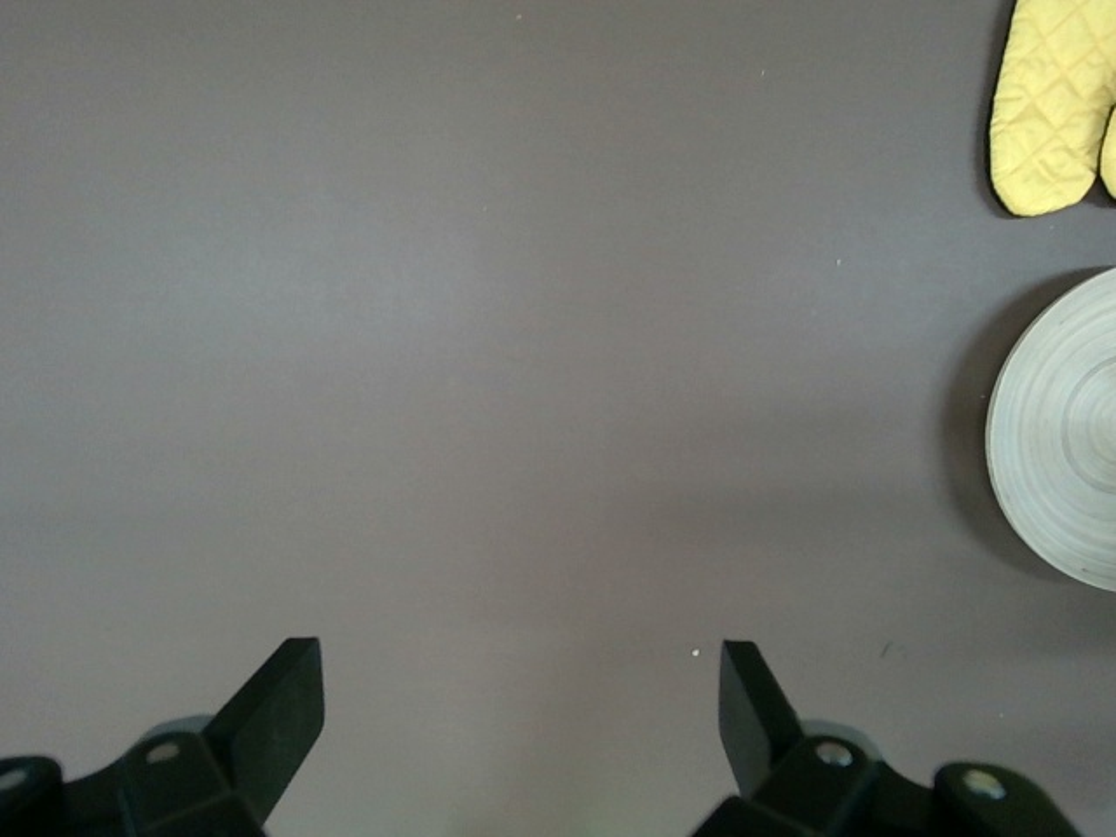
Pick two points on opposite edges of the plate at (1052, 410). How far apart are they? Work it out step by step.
True span ≈ 23.5 cm
Edges: (1050, 306), (1050, 564)
Span in the image = 564 − 306 = 258 px
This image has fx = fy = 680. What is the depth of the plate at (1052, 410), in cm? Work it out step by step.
Distance = focal length × true span ÷ span in the image = 680 × 23.5 ÷ 258 = 61.9 cm
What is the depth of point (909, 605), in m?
0.66
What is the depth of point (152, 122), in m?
0.60
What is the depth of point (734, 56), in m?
0.59
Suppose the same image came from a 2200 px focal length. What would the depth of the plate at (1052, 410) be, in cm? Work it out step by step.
Distance = focal length × true span ÷ span in the image = 2200 × 23.5 ÷ 258 = 200.4 cm
